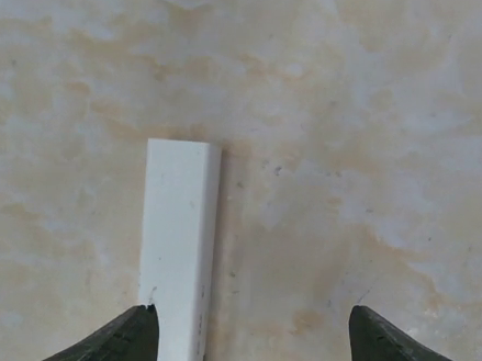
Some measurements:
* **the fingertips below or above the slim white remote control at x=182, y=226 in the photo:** below
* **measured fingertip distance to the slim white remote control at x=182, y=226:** 7.3 centimeters
